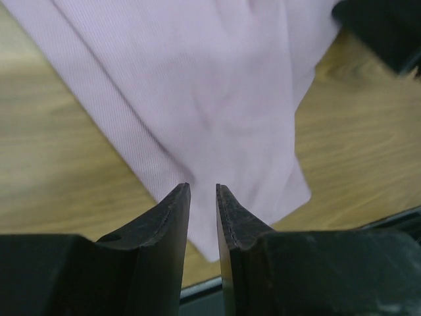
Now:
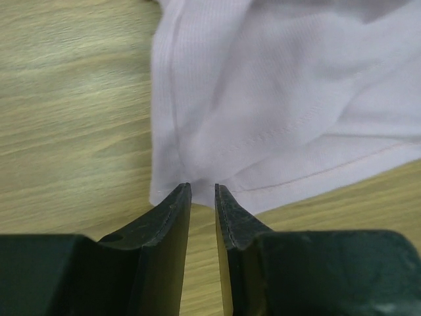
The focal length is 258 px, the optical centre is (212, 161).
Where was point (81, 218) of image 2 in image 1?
[32, 174]
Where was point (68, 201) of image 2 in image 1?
[19, 156]
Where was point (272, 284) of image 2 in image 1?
on the gripper
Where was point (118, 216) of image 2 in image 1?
[71, 173]
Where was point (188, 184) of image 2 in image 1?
on the gripper
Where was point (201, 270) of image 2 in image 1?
hidden
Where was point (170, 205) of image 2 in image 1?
on the gripper
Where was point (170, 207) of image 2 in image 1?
on the gripper
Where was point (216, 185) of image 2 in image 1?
on the gripper
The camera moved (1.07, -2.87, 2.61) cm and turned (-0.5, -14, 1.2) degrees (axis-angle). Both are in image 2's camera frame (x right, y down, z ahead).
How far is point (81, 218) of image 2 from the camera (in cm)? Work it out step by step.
Same point in image 1: (32, 174)
Lens distortion: small
Without the rotation = (32, 174) rotated by (0.5, 14, -1.2) degrees = (114, 173)
Shift in y = 173 - 218 = -45 px
Pixels from centre = 173 - 161 = 12 px
Depth = (focal length × move down - pixels from centre × move ahead) / shift = (258 × (-2.87) - 12 × 2.61) / (-45) = (-740.46 - 31.32) / (-45) = -771.78 / (-45) = 17.2 cm
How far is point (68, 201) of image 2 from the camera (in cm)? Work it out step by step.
Same point in image 1: (19, 156)
Lens distortion: small
Without the rotation = (19, 156) rotated by (0.5, 14, -1.2) degrees = (103, 157)
Shift in y = 157 - 201 = -44 px
Pixels from centre = 157 - 161 = -4 px
Depth = (focal length × move down - pixels from centre × move ahead) / shift = (258 × (-2.87) - (-4) × 2.61) / (-44) = (-740.46 - (-10.44)) / (-44) = -730.02 / (-44) = 16.6 cm
